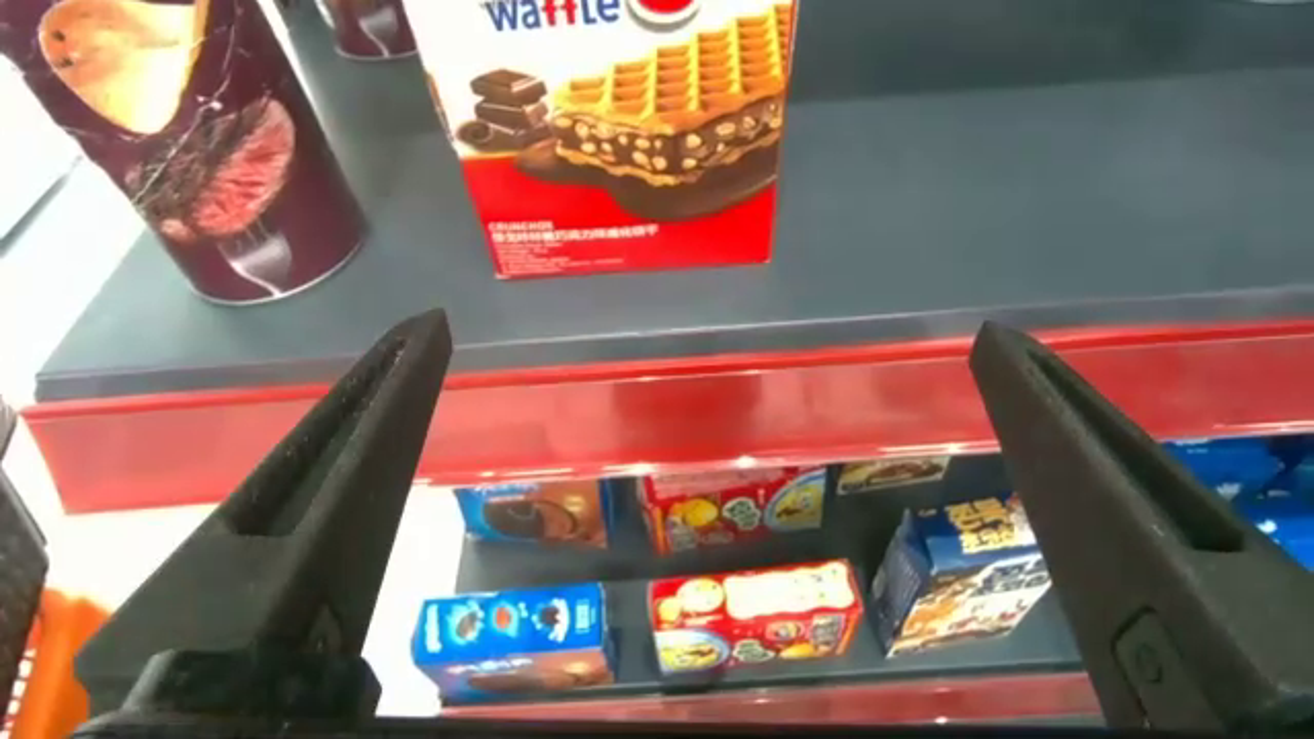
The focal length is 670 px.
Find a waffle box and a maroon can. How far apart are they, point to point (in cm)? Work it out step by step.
Waffle box: at (608, 99), depth ~ 18.7 cm
Maroon can: at (161, 79), depth ~ 17.9 cm
Offset across the image ~ 12.1 cm
Depth offset = 18.7 - 17.9 = 0.8 cm
Straight-line distance = sqrt(offset across the image**2 + depth offset**2) = sqrt(12.1**2 + 0.8**2) = 12.1 cm
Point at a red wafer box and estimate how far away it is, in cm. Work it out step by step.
Position in the image: (750, 616)
Opposite edges: (653, 628), (861, 605)
Size in the image = sqrt((861 - 653)**2 + (628 - 605)**2) = 209 px
Physical size ~ 14.5 cm
Depth = focal length * physical size / size in the image = 670 * 14.5 / 209 = 46.5 cm
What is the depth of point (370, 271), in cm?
24.1
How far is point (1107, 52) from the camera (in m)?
0.305
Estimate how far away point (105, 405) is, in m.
0.212
